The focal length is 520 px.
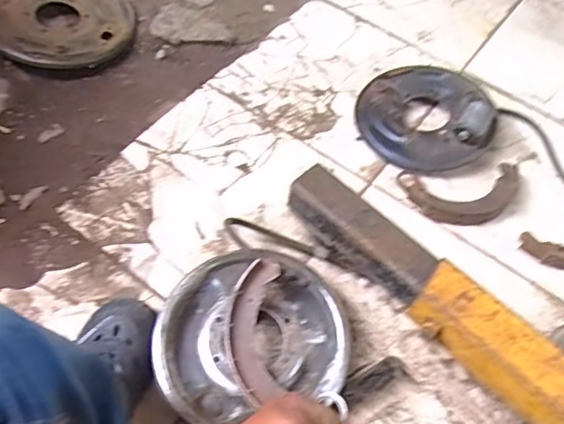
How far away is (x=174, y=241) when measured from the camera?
2.804ft

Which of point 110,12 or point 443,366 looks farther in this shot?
point 110,12

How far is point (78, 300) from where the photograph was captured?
789 mm

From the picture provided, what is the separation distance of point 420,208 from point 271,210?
0.878ft

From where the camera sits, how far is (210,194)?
913 mm

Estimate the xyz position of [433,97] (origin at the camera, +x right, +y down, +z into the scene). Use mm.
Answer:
(307, -233, 1046)

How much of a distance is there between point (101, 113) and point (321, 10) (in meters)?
0.569

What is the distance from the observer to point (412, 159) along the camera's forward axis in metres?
0.955

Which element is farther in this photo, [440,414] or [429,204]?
[429,204]

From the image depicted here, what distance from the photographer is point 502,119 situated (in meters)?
1.072

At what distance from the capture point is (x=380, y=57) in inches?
44.47

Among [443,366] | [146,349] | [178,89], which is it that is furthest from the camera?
[178,89]

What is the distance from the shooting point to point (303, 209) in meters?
0.755

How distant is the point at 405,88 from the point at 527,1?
1.709ft

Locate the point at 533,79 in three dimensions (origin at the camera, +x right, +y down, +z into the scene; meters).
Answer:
(0.552, -0.292, 1.134)

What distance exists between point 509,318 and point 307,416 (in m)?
0.341

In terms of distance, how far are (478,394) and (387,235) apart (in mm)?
289

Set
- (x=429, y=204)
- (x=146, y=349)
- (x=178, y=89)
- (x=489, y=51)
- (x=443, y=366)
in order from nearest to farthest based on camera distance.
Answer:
(x=146, y=349) → (x=443, y=366) → (x=429, y=204) → (x=178, y=89) → (x=489, y=51)

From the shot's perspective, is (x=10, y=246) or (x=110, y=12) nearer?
(x=10, y=246)

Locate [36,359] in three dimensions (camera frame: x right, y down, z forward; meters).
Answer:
(-0.199, 0.119, 0.418)

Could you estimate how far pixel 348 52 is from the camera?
3.723 feet

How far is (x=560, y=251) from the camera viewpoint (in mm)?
880

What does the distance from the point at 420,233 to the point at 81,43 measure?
29.08 inches
